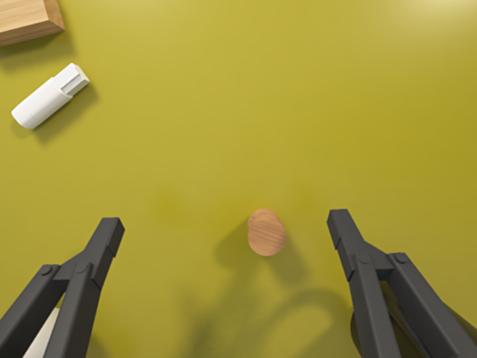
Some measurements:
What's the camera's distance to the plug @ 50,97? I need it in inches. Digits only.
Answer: 6.5
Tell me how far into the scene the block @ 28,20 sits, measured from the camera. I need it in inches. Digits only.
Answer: 6.2
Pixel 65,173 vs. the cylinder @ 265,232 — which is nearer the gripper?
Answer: cylinder @ 265,232
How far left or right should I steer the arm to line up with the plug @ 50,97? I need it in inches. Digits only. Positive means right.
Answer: -4.1
